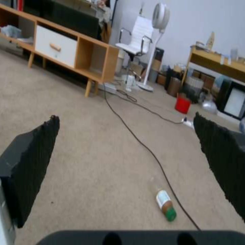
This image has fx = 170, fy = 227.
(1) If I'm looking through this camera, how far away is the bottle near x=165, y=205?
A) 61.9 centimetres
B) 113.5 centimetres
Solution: A
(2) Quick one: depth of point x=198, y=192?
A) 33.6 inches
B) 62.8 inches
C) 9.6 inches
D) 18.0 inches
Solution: A
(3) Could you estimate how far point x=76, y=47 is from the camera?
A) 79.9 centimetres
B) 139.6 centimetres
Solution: B
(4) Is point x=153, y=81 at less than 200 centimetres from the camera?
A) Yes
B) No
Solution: B
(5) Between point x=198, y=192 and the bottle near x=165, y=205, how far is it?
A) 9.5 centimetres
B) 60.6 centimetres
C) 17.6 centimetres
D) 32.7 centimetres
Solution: D
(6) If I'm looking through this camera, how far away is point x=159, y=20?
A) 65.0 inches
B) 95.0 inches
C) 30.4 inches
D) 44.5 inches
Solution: B
